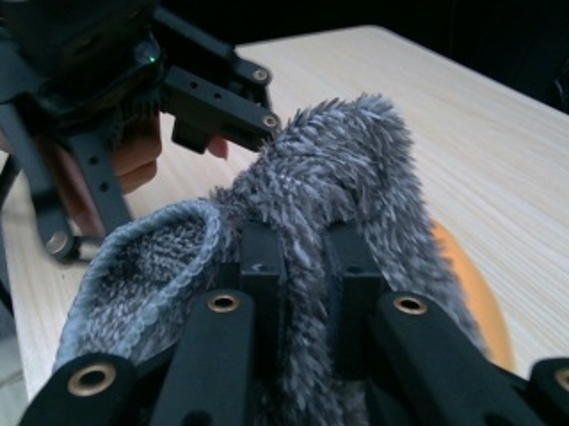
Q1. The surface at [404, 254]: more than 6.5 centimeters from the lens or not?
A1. yes

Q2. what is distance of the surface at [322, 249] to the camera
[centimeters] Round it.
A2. 9 centimeters

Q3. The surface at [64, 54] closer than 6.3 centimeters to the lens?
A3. no

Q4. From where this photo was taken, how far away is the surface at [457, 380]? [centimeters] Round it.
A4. 5 centimeters

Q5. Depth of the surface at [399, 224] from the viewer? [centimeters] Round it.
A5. 10 centimeters

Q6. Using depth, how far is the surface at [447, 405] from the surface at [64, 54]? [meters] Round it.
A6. 0.14 meters

